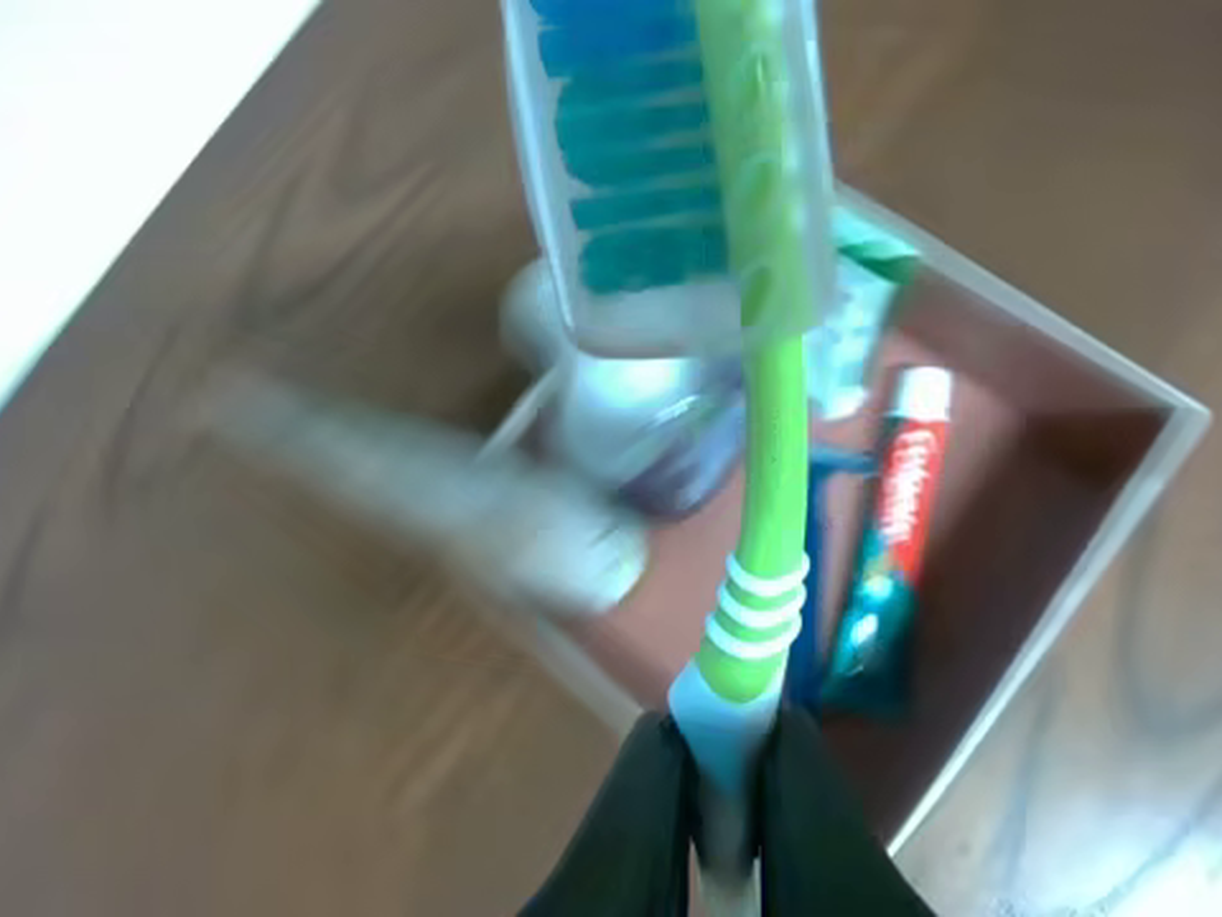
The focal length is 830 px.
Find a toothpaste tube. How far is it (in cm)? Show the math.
Location: (866, 678)
Endpoints: (862, 711), (914, 369)
Size in the image = sqrt((914 - 862)**2 + (711 - 369)**2) = 346 px
Physical size ~ 14.6 cm
Distance from the camera = focal length * physical size / size in the image = 830 * 14.6 / 346 = 35.0 cm
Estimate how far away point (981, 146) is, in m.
0.40
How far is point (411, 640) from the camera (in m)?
0.39
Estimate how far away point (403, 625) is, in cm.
39.0
